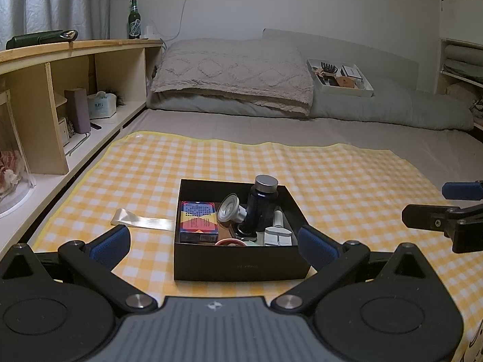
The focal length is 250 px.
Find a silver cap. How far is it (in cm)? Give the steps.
Pixel: (264, 183)
Opposite edges: (255, 182), (277, 185)
Size in pixels = sqrt((277 - 255)**2 + (185 - 182)**2) = 22 px
Physical size ~ 3.8 cm
Depth = focal length * physical size / size in pixels = 250 * 3.8 / 22 = 43.2 cm
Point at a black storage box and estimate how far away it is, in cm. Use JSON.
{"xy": [194, 261], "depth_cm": 30.9}
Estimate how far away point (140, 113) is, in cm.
103.5
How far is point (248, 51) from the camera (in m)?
1.06
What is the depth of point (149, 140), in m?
0.75
